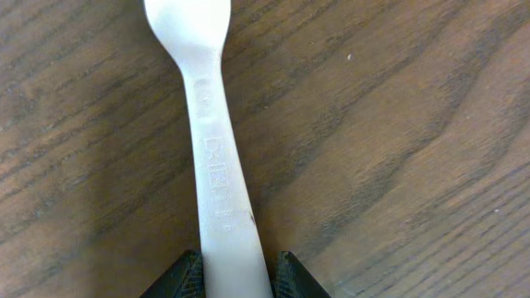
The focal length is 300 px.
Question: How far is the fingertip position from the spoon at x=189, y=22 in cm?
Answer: Approximately 7.9 cm.

